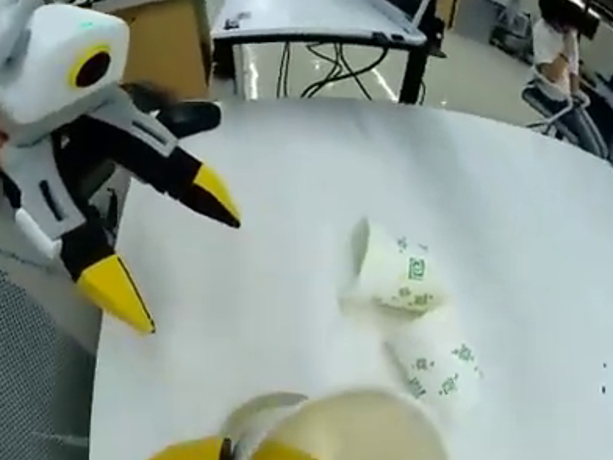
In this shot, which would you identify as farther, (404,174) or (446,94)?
(446,94)

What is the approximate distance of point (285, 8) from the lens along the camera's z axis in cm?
40.2

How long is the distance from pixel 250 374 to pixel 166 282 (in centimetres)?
12.0

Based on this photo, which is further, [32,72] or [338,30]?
[338,30]

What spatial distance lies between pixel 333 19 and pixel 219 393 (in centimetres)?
44.5

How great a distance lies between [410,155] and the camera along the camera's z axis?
1.472ft

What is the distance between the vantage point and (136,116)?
0.187m

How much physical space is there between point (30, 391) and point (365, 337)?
0.303 metres

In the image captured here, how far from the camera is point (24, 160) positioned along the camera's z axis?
121mm

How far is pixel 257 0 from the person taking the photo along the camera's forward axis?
43.6 centimetres

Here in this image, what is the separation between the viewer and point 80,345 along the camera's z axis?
249 millimetres

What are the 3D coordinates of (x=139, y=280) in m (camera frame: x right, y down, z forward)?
(-0.160, 0.047, 0.286)

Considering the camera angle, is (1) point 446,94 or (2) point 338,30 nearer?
(2) point 338,30

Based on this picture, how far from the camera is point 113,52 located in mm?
126

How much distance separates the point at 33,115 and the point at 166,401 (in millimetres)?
230

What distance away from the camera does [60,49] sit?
0.319 ft

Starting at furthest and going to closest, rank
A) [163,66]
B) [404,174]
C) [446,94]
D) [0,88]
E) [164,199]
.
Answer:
[446,94], [163,66], [404,174], [164,199], [0,88]

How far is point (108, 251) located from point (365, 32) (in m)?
0.370

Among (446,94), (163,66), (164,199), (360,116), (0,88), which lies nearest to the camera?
(0,88)

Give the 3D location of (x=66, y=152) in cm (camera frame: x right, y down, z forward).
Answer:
(-14.6, -5.6, 16.4)

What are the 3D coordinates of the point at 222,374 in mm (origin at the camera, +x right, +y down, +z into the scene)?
(-66, 118, 244)

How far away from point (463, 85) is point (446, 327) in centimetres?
276.7

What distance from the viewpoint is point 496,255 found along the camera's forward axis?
361mm
